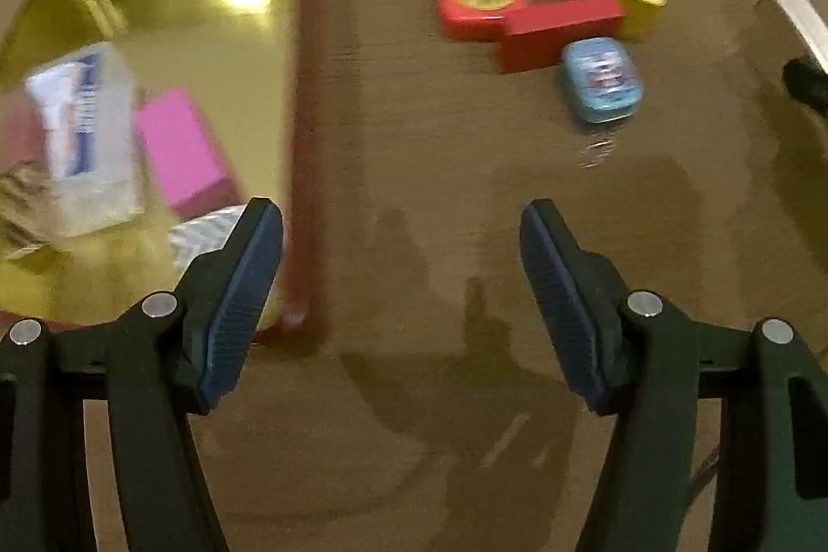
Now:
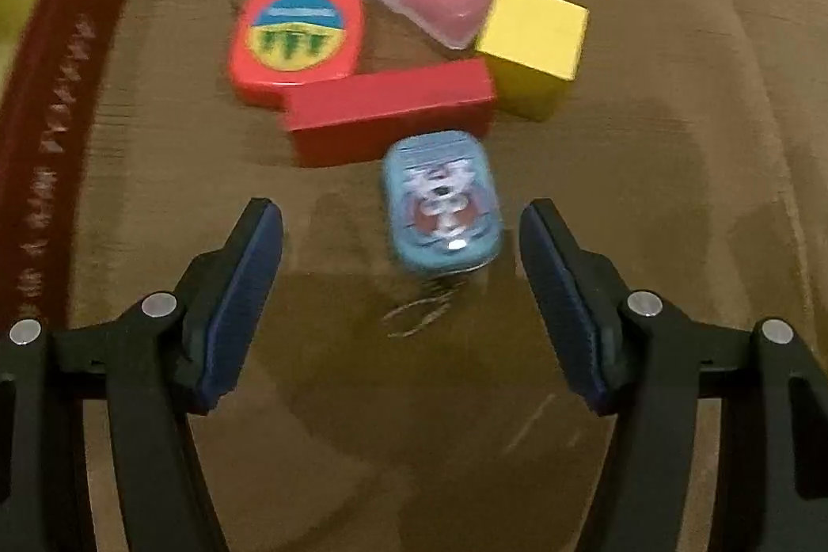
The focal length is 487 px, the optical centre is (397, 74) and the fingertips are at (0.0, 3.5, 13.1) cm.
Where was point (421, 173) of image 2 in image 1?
[588, 58]
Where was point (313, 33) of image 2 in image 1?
out of view
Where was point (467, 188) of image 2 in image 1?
[619, 65]
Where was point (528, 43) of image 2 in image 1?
out of view
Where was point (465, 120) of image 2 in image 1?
[607, 31]
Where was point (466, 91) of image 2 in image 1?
[606, 12]
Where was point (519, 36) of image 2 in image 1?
out of view
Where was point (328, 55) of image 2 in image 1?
[512, 0]
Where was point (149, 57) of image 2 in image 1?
[358, 15]
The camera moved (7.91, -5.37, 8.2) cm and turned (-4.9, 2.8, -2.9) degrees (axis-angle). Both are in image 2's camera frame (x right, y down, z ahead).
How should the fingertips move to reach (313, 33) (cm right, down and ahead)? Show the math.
Match in image 1: out of view, so can't triangulate
Estimated depth ≈ 17.0 cm
Right of the camera = (x − centre x) × depth / focal length = (313 − 397) × 17.0 / 487 = -2.9 cm
Down from the camera = (y − centre y) × depth / focal length = (33 − 74) × 17.0 / 487 = -1.4 cm
Offset = (right, down, depth) − fingertips = (-2.9, -1.4, 17.0) − (0.0, 3.5, 13.1) = (-2.9, -4.9, 3.9) cm
If I closed now, would that point be between the fingertips? no
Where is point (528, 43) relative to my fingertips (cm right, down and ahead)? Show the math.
Match in image 1: out of view, so can't triangulate
Estimated depth ≈ 15.5 cm
Right of the camera = (x − centre x) × depth / focal length = (528 − 397) × 15.5 / 487 = 4.2 cm
Down from the camera = (y − centre y) × depth / focal length = (43 − 74) × 15.5 / 487 = -1.0 cm
Offset = (right, down, depth) − fingertips = (4.2, -1.0, 15.5) − (0.0, 3.5, 13.1) = (4.2, -4.5, 2.4) cm
If I closed now, would that point be between the fingertips? no
